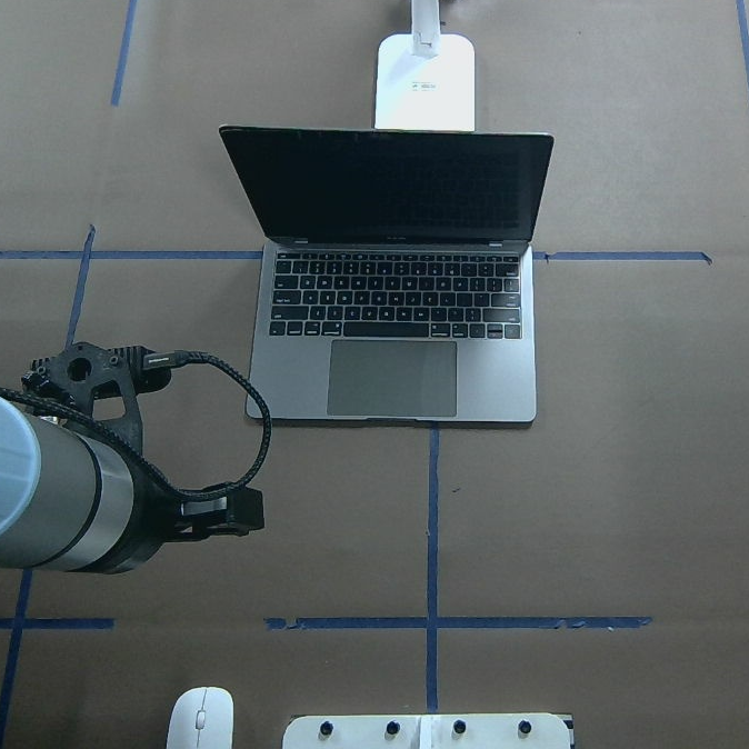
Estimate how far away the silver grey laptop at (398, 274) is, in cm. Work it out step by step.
Edges: (260, 274), (535, 274)
Actual size ≈ 31.3 cm
Size in the image = 535 - 260 = 275 px
Focal length ≈ 780 px
Distance from the camera = focal length * actual size / size in the image = 780 * 31.3 / 275 = 88.8 cm
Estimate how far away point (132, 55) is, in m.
0.988
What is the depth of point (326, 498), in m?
0.798
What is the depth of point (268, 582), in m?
0.767
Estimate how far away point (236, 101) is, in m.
0.973
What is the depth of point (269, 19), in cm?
101.9
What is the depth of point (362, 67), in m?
0.990
